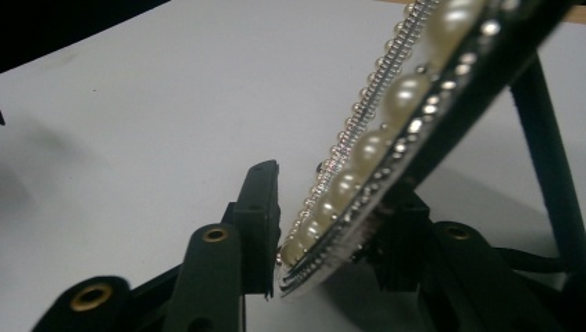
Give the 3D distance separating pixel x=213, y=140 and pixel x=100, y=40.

The 3D distance between pixel x=213, y=140 and pixel x=100, y=40 comes to 27.9 centimeters.

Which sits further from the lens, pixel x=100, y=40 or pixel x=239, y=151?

Ranking pixel x=239, y=151 and pixel x=100, y=40 by depth, the farther comes out as pixel x=100, y=40.

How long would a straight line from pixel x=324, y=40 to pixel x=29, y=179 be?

From pixel x=324, y=40 to pixel x=29, y=179 it is 26.9 centimeters.

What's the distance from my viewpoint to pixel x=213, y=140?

The depth at pixel x=213, y=140 is 21.3 centimeters.

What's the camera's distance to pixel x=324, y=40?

Seen from the camera, pixel x=324, y=40 lies at a depth of 29.7 centimeters.

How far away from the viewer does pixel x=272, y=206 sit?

Pixel x=272, y=206 appears at a camera distance of 8.4 centimeters.

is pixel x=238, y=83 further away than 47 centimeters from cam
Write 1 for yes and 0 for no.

0

